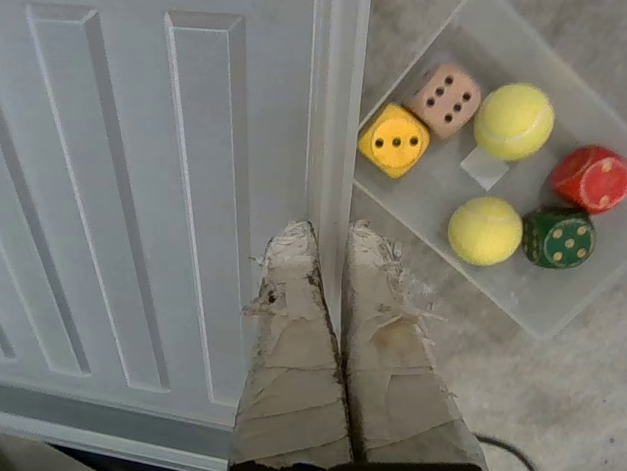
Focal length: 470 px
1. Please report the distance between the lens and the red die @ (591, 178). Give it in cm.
Roughly 40.7 cm from the viewpoint.
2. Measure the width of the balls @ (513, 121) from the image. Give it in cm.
Approximately 6.1 cm.
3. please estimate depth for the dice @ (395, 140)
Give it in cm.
It's 40.9 cm away.
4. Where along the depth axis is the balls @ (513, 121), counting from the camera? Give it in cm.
The depth is 38.8 cm.
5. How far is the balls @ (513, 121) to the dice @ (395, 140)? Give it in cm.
That's roughly 9.6 cm.
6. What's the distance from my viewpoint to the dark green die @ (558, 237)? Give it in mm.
422 mm.
